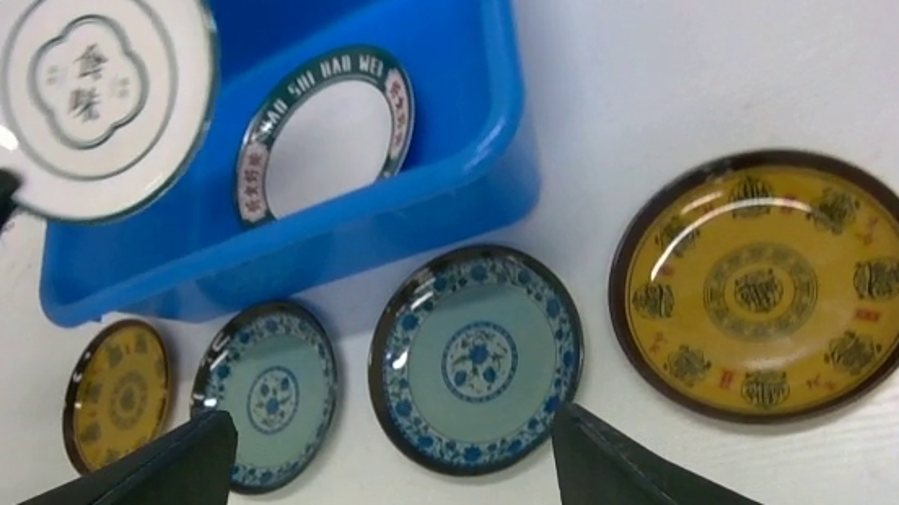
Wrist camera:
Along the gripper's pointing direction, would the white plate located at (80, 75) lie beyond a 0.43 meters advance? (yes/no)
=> No.
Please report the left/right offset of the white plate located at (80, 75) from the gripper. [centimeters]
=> 20 centimeters left.
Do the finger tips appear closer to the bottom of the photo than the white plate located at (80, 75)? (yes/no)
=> Yes.
